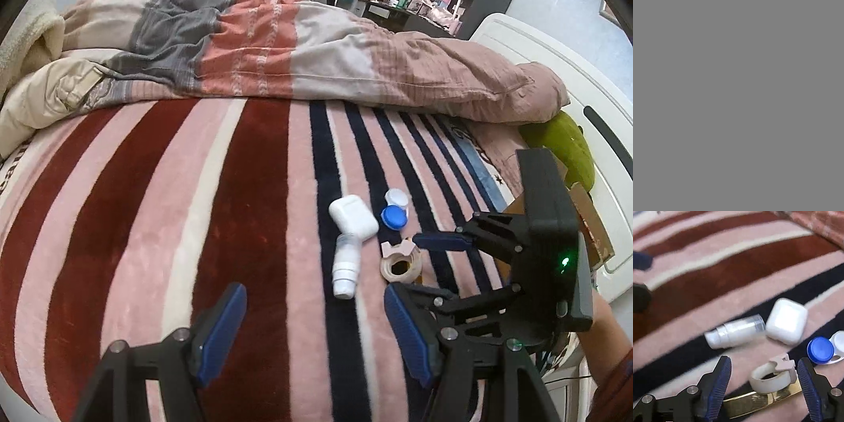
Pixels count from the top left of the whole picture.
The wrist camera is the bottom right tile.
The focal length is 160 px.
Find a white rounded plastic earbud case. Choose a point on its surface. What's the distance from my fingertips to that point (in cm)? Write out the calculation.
Where the fingertips would meet: pixel (763, 364), depth ≈ 12.9 cm
White rounded plastic earbud case: pixel (786, 321), depth ≈ 17.2 cm
Ahead = object depth − fingertip depth = 17.2 − 12.9 = 4.3 cm
Right of the fingertips ≈ 2.5 cm
Down from the fingertips ≈ -3.5 cm
Distance = √(ahead² + right² + down²) = √(4.3² + 2.5² + (-3.5)²) = 6.1 cm
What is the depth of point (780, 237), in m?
0.288
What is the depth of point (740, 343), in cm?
16.0
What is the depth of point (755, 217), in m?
0.329
